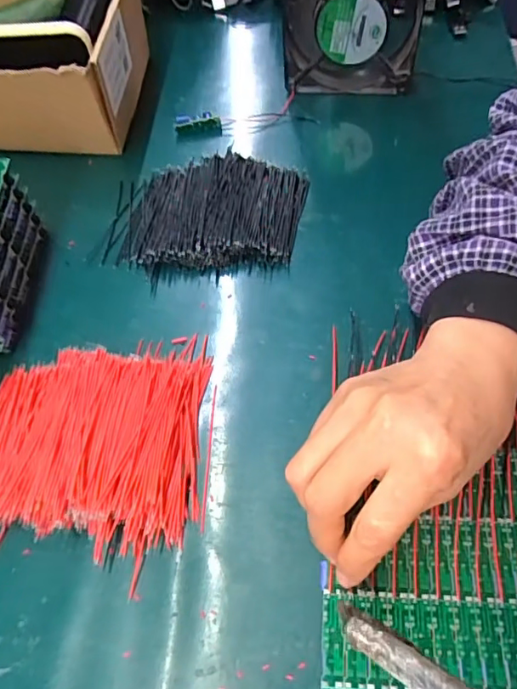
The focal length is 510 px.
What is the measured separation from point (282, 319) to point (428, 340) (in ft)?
0.396

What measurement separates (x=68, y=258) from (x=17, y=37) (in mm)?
163

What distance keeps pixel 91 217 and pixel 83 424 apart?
0.663ft

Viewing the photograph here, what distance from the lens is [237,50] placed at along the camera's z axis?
0.553 meters

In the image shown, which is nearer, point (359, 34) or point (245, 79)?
point (359, 34)

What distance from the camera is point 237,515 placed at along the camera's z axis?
0.296 meters

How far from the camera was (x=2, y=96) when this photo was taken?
0.426 meters

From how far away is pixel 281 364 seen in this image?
348 mm

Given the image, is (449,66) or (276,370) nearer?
(276,370)

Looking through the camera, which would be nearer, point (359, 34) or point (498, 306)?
point (498, 306)

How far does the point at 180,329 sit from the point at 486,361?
8.19 inches

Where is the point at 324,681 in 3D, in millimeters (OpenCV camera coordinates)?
(32, 159, 234)

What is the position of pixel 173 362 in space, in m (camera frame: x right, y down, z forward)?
(-0.054, 0.013, 0.344)

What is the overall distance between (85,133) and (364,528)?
0.398 metres

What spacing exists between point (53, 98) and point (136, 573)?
1.179 feet

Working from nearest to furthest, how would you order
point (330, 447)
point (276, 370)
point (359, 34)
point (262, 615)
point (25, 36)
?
point (330, 447)
point (262, 615)
point (276, 370)
point (25, 36)
point (359, 34)

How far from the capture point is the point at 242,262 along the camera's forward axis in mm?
395

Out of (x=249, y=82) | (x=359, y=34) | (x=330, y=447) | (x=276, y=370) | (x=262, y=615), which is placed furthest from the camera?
(x=249, y=82)

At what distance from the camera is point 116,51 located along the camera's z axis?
1.466 ft

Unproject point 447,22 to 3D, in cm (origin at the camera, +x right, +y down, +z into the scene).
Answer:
(20.6, -34.4, 55.1)

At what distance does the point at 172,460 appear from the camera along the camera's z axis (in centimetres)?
30.5

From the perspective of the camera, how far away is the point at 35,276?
407mm

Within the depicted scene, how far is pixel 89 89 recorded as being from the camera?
1.365 ft
